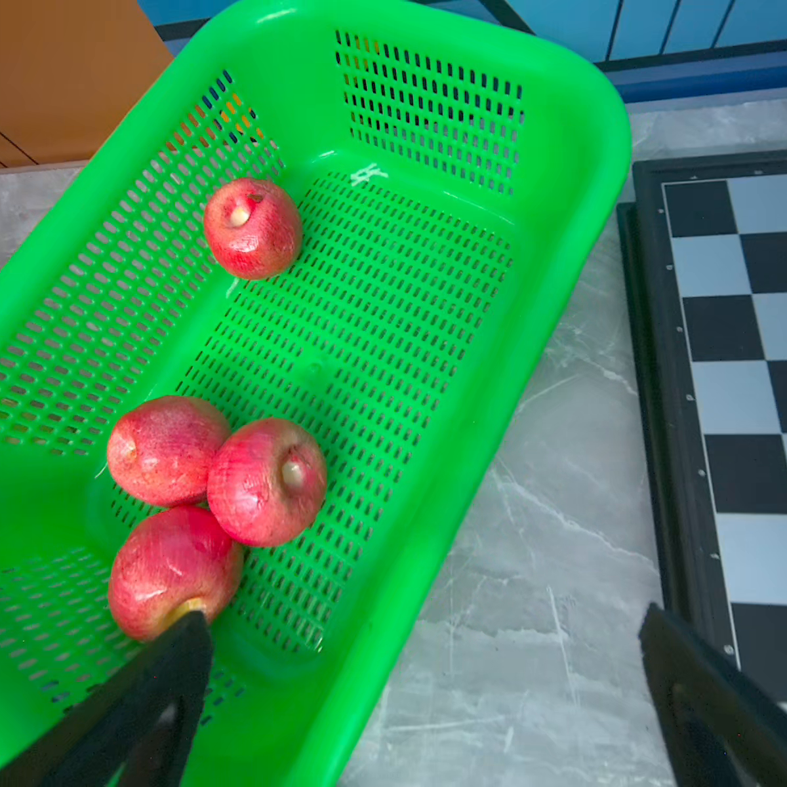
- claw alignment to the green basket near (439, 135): right 0.5 cm, up 9.5 cm
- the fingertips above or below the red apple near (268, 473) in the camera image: below
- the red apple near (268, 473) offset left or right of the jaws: left 8.0 cm
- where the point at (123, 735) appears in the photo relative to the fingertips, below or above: below
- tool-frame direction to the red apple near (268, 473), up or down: down
